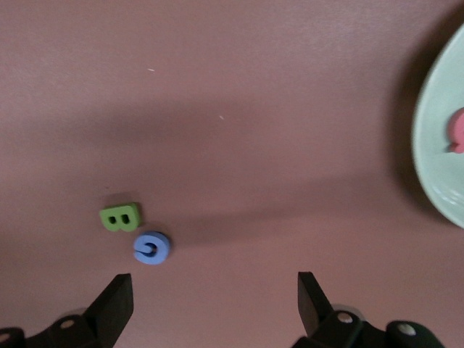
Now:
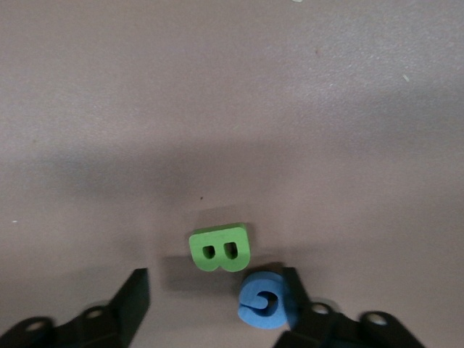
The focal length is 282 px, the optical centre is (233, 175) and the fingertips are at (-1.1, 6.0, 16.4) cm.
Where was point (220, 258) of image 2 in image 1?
[119, 223]
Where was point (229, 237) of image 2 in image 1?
[123, 211]
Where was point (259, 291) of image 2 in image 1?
[146, 242]
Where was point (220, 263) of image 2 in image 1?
[119, 226]
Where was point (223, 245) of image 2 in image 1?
[120, 216]
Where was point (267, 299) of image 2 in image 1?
[151, 247]
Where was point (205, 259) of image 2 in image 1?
[110, 224]
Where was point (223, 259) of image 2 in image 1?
[121, 224]
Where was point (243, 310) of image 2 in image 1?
[137, 254]
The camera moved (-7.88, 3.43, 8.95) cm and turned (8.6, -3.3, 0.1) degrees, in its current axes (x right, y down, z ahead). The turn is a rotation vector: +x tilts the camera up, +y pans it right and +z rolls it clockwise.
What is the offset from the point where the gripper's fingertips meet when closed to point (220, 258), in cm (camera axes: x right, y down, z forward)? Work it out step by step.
Match in image 1: (119, 223)
Lens distortion: small
Without the rotation = (119, 223) rotated by (-8.6, 3.3, -0.1) degrees = (134, 267)
Shift in x = 134 - 220 = -86 px
Pixels from centre = 134 - 233 = -99 px
Depth = (focal length · move right - pixels from centre · move ahead) / shift = (282 · (-7.88) - (-99) · 8.95) / (-86) = (-2222.16 - (-886.05)) / (-86) = -1336.11 / (-86) = 15.5 cm
Right of the camera = (x - centre x) · depth / focal length = (220 - 233) · 15.5 / 282 = -0.7 cm
Down from the camera = (y - centre y) · depth / focal length = (258 - 175) · 15.5 / 282 = 4.6 cm
From the fingertips = (right, down, depth) - fingertips = (-0.7, 4.6, 15.5) - (-1.1, 6.0, 16.4) = (0.4, -1.4, -0.9) cm
Would the fingertips close on that exact spot? maybe
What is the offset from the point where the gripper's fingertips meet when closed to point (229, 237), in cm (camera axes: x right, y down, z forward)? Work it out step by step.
Match in image 1: (123, 211)
Lens distortion: small
Without the rotation = (123, 211) rotated by (-8.6, 3.3, -0.1) degrees = (138, 254)
Shift in x = 138 - 229 = -91 px
Pixels from centre = 138 - 233 = -95 px
Depth = (focal length · move right - pixels from centre · move ahead) / shift = (282 · (-7.88) - (-95) · 8.95) / (-91) = (-2222.16 - (-850.25)) / (-91) = -1371.91 / (-91) = 15.1 cm
Right of the camera = (x - centre x) · depth / focal length = (229 - 233) · 15.1 / 282 = -0.2 cm
Down from the camera = (y - centre y) · depth / focal length = (237 - 175) · 15.1 / 282 = 3.3 cm
From the fingertips = (right, down, depth) - fingertips = (-0.2, 3.3, 15.1) - (-1.1, 6.0, 16.4) = (0.9, -2.7, -1.3) cm
Would the fingertips close on that exact spot? no
